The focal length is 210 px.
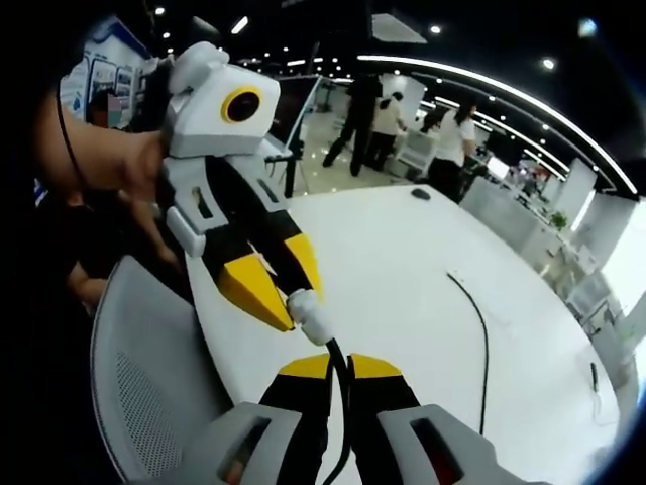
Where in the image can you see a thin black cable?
(342,375)

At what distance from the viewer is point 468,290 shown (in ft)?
1.622

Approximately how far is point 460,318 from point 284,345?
387 millimetres

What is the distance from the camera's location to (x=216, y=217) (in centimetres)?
10.6

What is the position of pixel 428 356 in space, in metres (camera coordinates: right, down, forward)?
(0.176, 0.193, 0.333)

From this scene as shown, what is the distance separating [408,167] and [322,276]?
10.865 ft

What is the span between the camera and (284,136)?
52.6 centimetres

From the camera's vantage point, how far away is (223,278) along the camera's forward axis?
0.100m

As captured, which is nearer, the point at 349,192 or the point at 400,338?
the point at 400,338

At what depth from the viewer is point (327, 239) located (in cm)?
52.8

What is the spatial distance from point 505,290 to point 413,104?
573.9 cm

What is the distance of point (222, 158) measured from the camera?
0.129 meters

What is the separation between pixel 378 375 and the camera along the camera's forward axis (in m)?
0.078

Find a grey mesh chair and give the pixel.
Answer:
(141,395)

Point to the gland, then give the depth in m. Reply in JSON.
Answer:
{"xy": [312, 312], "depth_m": 0.112}

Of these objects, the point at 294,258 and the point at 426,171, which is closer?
the point at 294,258

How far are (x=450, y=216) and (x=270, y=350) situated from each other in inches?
34.97

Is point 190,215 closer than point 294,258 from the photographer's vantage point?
Yes

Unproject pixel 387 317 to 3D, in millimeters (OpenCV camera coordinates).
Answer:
(103, 127, 386)

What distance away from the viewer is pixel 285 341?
313 millimetres
